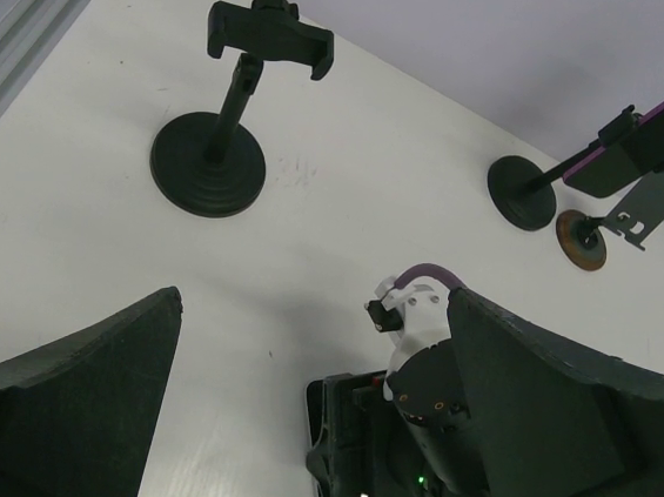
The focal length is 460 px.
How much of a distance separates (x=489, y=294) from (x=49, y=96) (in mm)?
509

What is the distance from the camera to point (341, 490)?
0.315 meters

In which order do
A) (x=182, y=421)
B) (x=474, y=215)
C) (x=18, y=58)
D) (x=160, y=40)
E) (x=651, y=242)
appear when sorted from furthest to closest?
(x=651, y=242) > (x=474, y=215) > (x=160, y=40) > (x=18, y=58) > (x=182, y=421)

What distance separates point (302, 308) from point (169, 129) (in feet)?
0.702

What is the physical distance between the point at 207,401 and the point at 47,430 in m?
0.324

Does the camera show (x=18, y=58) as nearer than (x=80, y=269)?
No

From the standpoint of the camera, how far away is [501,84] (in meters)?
0.623

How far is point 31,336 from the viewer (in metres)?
0.342

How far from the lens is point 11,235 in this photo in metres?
0.360

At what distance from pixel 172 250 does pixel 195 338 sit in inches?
3.24

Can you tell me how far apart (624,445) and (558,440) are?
0.061ft

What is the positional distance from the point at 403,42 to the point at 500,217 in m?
0.261

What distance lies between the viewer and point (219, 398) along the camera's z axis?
38.4 centimetres

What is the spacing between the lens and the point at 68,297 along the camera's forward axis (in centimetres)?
36.2

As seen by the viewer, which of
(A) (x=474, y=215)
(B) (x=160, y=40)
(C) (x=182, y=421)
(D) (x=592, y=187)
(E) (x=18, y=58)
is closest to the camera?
(C) (x=182, y=421)

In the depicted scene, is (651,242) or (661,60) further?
(651,242)

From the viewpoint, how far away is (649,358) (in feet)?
2.102

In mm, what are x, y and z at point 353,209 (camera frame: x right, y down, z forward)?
(23, -43, 514)

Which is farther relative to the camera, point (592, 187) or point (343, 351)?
point (592, 187)

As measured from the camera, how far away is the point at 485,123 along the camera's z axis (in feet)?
2.203

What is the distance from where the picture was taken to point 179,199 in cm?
42.1

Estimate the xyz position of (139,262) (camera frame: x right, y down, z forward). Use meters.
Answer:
(-0.168, 0.012, 0.395)

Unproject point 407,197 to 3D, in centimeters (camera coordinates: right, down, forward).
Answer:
(9.0, -6.0, 55.5)
